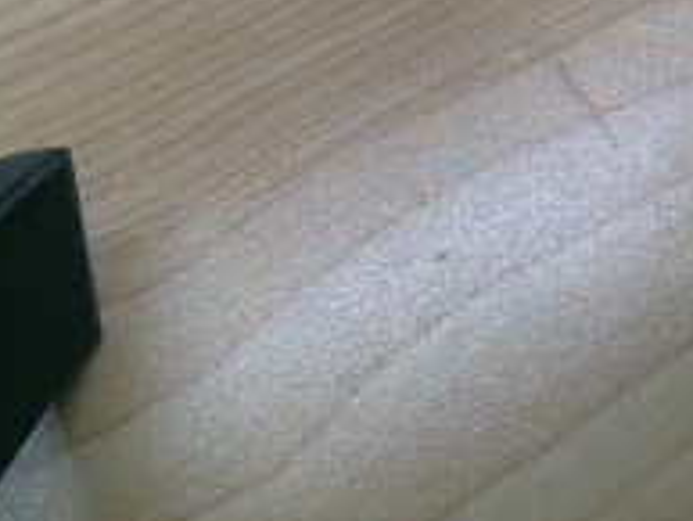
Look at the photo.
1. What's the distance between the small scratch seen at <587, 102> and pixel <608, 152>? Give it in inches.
approx. 0.3 inches
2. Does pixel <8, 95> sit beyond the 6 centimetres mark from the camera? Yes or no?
yes
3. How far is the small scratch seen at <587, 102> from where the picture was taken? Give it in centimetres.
approx. 10.4 centimetres
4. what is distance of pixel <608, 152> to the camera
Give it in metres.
approx. 0.101 metres
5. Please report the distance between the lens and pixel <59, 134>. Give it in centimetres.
approx. 10.8 centimetres
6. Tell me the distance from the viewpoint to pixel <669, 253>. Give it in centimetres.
approx. 9.6 centimetres
